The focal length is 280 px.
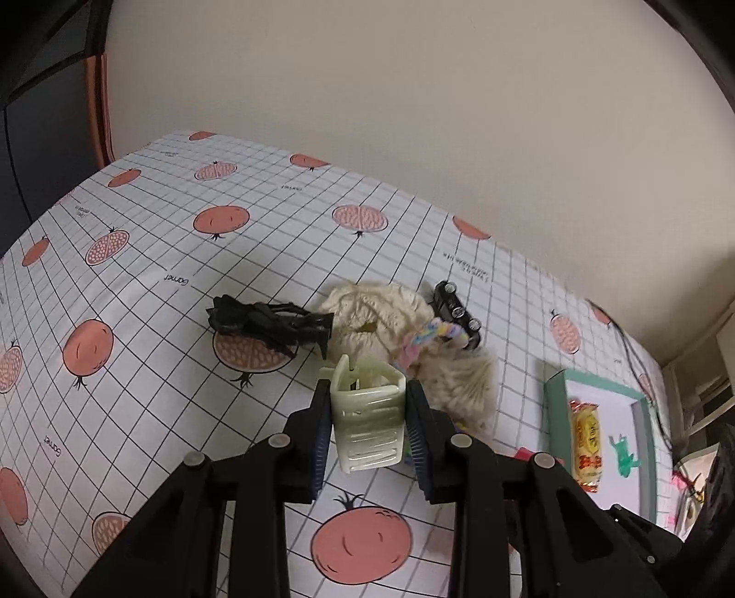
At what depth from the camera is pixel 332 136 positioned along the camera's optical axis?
1.349ft

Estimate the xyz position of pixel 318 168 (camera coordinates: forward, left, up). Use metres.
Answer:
(0.410, 0.078, 0.241)

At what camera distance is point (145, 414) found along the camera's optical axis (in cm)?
15.6

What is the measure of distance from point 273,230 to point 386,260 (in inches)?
5.28

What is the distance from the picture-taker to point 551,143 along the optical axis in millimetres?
297

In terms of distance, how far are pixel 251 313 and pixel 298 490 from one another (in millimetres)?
157

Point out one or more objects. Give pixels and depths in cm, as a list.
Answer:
- black clip (271,322): 19.9 cm

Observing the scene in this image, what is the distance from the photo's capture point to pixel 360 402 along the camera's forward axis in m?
0.109

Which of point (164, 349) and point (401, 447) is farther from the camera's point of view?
point (164, 349)

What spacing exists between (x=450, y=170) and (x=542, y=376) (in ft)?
1.066

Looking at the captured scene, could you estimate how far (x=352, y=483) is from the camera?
6.75 inches

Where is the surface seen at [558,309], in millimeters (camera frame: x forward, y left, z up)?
(344, -281, 10)

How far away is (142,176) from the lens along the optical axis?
1.066ft

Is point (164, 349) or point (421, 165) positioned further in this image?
point (421, 165)

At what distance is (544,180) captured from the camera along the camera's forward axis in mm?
339

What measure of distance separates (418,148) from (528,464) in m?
0.442

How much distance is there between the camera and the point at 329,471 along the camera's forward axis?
0.569 ft
